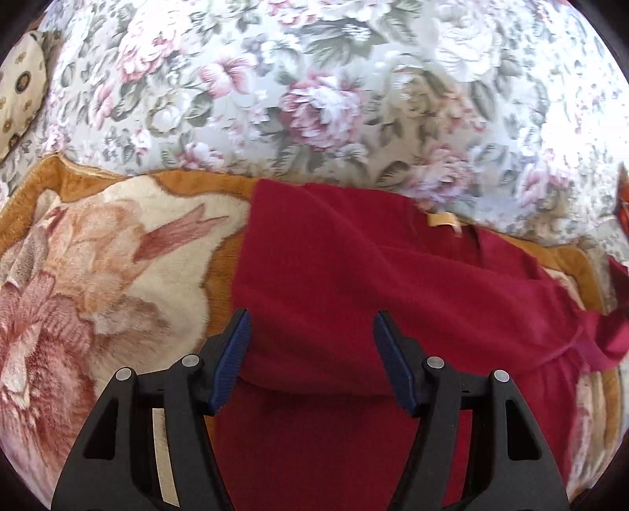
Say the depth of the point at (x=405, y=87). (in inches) 7.5 in
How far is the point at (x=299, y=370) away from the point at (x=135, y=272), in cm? 15.3 cm
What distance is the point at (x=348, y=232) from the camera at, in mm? 171 mm
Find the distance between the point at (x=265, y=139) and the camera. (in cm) 23.1 cm
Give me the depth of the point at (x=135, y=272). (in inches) 6.4 in
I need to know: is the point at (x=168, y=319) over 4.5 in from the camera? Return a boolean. true
